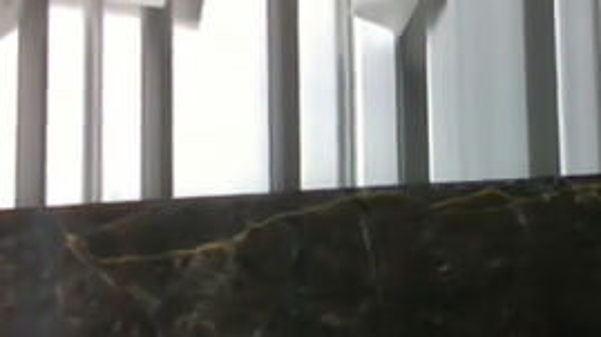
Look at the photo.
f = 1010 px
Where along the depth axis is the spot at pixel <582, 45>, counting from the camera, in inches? 11.8 inches
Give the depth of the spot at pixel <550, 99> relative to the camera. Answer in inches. 11.7 inches
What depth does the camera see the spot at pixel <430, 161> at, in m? 0.304 metres
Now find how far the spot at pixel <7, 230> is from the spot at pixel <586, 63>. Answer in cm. 18.5 centimetres
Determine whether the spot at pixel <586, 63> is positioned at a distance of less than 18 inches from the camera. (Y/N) Y
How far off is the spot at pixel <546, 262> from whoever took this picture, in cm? 28.9 centimetres
